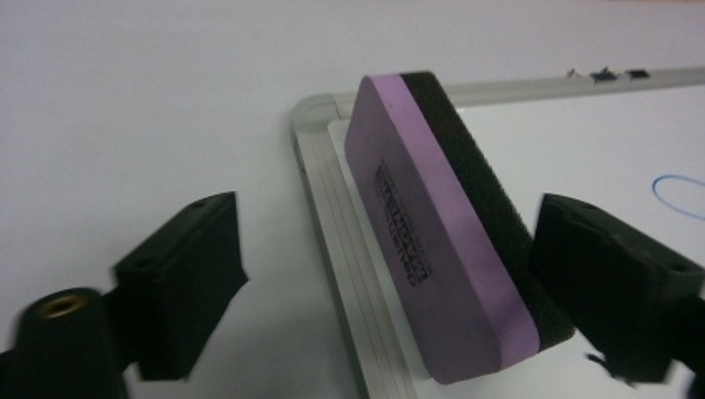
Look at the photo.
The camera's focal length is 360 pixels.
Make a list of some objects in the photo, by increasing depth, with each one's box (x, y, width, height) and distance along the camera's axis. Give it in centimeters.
1. purple whiteboard eraser: [344, 75, 196, 309]; 10.5 cm
2. small whiteboard: [294, 86, 411, 313]; 21.6 cm

